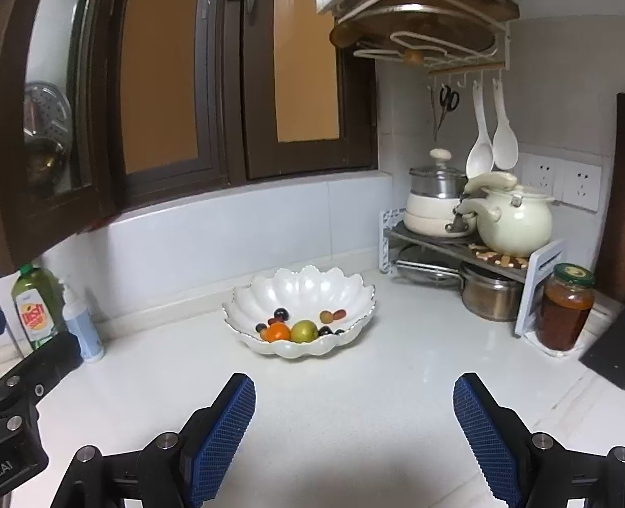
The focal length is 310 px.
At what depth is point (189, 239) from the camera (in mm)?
647

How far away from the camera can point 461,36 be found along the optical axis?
17.36 inches

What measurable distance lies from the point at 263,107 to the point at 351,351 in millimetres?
572

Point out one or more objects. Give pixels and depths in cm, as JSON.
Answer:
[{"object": "pot rack", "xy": [457, 245], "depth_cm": 59.5}, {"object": "jar", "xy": [565, 306], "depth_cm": 38.9}, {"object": "white scalloped bowl", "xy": [294, 291], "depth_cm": 67.9}, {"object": "orange fruit", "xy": [277, 332], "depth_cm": 51.9}, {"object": "cream kettle", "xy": [515, 220], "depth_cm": 47.5}, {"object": "green fruit", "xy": [304, 330], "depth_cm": 50.6}]

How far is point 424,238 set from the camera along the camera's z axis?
0.640 metres

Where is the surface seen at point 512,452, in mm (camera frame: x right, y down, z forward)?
(51, 52, 58)

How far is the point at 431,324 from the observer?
22.26 inches

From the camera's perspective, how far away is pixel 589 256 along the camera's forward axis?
449mm

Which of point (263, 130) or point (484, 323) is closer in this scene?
point (484, 323)

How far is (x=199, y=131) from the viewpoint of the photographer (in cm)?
72.0

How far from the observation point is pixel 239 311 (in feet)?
1.966

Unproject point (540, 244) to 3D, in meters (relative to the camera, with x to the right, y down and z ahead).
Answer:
(0.417, -0.029, 0.471)

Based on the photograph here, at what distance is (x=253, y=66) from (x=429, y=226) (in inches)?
21.65

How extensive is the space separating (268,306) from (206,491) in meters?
0.590

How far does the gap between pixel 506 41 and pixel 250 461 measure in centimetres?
82.2

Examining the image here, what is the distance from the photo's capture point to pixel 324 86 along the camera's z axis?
0.742 metres

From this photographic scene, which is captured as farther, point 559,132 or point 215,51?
point 215,51

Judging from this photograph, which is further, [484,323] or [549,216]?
[484,323]
